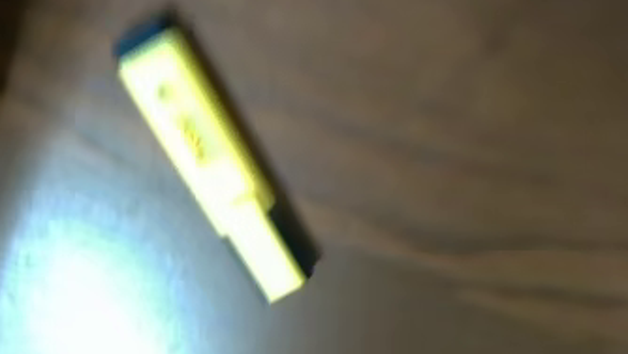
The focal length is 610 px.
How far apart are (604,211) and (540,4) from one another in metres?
0.088

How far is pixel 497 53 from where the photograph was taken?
0.240 m

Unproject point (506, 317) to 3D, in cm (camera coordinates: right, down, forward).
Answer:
(8.4, 6.1, 26.2)

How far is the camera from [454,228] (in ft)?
0.832

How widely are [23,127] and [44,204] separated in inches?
1.26

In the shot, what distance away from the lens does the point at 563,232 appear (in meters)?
0.255

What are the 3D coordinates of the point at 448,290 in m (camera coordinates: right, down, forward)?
(0.058, 0.049, 0.259)

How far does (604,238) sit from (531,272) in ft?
0.109

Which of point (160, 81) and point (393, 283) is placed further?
point (393, 283)

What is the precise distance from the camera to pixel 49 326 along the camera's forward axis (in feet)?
0.855

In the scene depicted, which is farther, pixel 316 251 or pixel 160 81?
pixel 316 251

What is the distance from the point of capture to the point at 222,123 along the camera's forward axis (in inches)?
9.16

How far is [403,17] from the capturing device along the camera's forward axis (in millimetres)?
238

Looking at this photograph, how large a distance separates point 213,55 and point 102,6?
1.78 inches

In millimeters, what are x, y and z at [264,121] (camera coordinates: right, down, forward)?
(-20, -22, 244)

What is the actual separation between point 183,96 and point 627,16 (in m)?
0.172

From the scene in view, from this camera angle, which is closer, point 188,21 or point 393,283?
point 188,21

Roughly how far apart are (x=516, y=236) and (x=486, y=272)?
0.064 ft

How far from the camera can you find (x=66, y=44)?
0.238 metres

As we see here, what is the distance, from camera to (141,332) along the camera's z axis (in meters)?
0.262

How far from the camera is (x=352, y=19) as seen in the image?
0.779 ft
